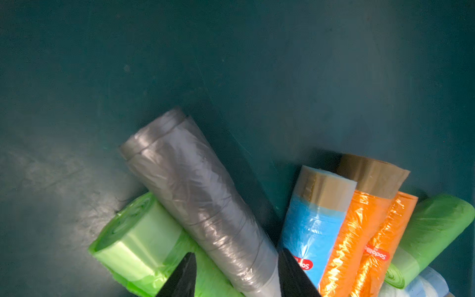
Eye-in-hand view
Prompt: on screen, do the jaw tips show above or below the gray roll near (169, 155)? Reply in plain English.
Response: The jaw tips appear below the gray roll near (169, 155) in the image.

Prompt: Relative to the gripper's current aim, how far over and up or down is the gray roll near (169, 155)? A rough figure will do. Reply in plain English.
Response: Just 3 centimetres left and 5 centimetres up.

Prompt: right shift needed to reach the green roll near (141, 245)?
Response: No

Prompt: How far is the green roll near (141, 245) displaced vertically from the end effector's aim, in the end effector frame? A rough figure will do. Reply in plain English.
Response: Moving 1 centimetre up aligns it.

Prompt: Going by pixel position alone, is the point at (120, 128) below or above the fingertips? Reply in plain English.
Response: The point at (120, 128) appears above the fingertips in the camera image.

